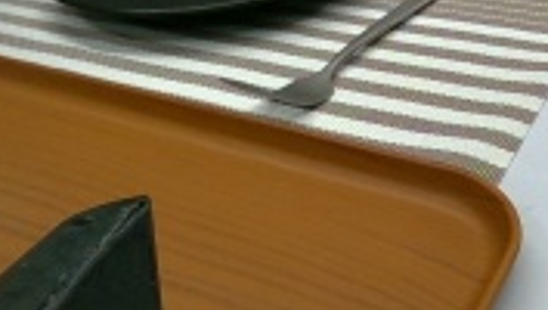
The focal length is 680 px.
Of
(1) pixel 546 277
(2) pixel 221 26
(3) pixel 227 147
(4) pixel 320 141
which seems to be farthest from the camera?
(2) pixel 221 26

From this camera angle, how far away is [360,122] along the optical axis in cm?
28.2

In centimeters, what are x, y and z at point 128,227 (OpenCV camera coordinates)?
(-1.8, 0.9, 8.7)

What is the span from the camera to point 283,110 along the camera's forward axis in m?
0.298

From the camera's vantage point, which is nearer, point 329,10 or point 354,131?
point 354,131

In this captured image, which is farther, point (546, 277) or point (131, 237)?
point (546, 277)

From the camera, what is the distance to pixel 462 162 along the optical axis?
0.810ft

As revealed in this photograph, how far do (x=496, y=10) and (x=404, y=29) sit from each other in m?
0.056

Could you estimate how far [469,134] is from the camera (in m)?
0.264

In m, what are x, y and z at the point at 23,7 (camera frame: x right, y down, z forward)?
(-0.153, -0.091, 0.447)

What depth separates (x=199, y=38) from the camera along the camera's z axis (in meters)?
0.375

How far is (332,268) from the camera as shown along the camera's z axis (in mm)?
208

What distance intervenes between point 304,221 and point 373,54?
13.6cm

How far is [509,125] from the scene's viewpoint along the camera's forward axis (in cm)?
26.6

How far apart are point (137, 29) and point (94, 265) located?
0.333m

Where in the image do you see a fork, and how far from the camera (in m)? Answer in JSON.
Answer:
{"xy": [351, 51], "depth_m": 0.331}

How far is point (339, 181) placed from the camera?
0.244m

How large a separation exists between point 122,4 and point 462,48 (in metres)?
0.189
